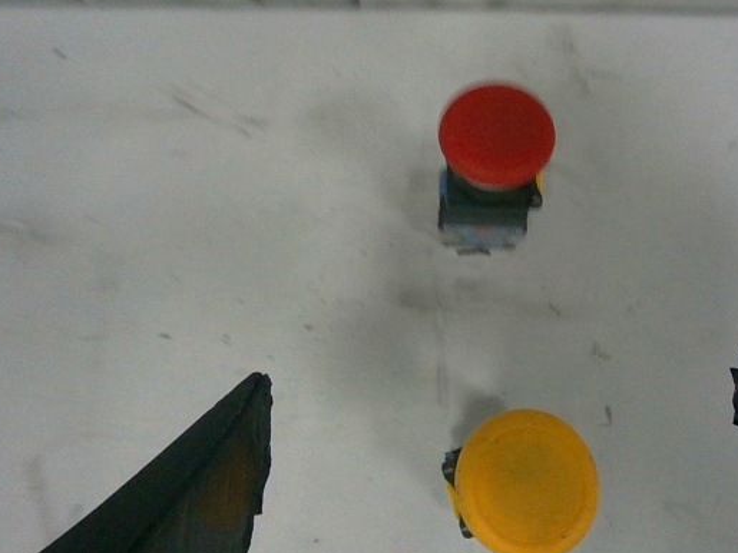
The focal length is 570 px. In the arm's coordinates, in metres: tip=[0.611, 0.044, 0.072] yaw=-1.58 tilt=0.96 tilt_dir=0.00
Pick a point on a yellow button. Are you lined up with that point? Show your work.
Yellow button: at (526, 476)
Where the gripper would land, going straight down: (463, 427)
Error right in the image ≈ 0.016 m
Error up in the image ≈ -0.014 m
Image right, in the arm's axes = (cos(yaw), sin(yaw)) = (cos(-1.58), sin(-1.58)) = (-0.009, -1.000)
Image up, in the arm's axes = (-sin(yaw), cos(yaw)) = (1.000, -0.009)
Move = error right · image right + error up · image up = 0.016 · (-0.009, -1.000) + (-0.014) · (1.000, -0.009) = (-0.014, -0.016) m
Target = tip + move = (0.611, 0.044) + (-0.014, -0.016) = (0.597, 0.028) m
Length of the move = √((-0.014)² + (-0.016)²) = 0.021 m
Lined up (within 0.02 m)? 0.021 ≥ 0.02, so no
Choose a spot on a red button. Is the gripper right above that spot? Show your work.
Red button: at (497, 136)
Where the gripper would land, going straight down: (463, 427)
Error right in the image ≈ 0.011 m
Error up in the image ≈ 0.088 m
Image right, in the arm's axes = (cos(yaw), sin(yaw)) = (cos(-1.58), sin(-1.58)) = (-0.009, -1.000)
Image up, in the arm's axes = (-sin(yaw), cos(yaw)) = (1.000, -0.009)
Move = error right · image right + error up · image up = 0.011 · (-0.009, -1.000) + 0.088 · (1.000, -0.009) = (0.088, -0.012) m
Target = tip + move = (0.611, 0.044) + (0.088, -0.012) = (0.699, 0.032) m
Length of the move = √(0.088² + (-0.012)²) = 0.089 m
Lined up (within 0.02 m)? 0.089 ≥ 0.02, so no
